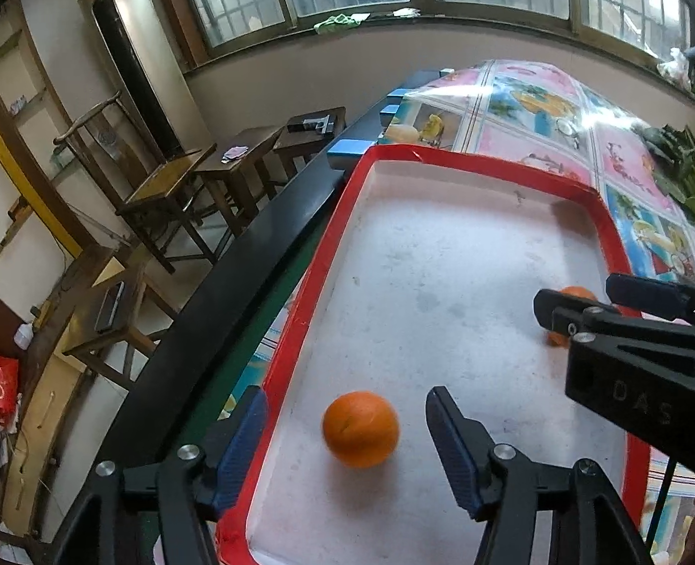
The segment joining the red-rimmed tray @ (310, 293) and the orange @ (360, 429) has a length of 7.9 cm.
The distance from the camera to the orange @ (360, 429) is 11.0 cm.
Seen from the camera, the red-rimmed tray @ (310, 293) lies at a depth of 16.5 cm.
